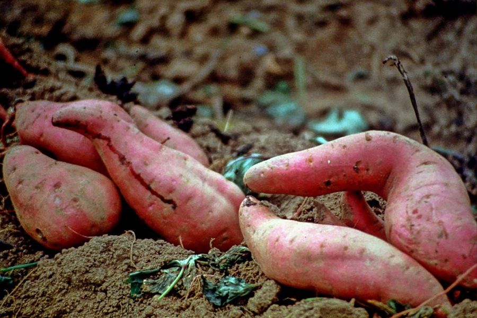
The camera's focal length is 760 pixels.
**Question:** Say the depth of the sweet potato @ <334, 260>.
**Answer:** 608mm.

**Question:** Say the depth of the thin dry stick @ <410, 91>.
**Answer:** 714mm.

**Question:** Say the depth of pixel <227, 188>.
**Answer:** 749mm.

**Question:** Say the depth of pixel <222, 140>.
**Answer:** 956mm.

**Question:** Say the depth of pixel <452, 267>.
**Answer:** 594mm.

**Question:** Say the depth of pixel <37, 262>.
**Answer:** 720mm.

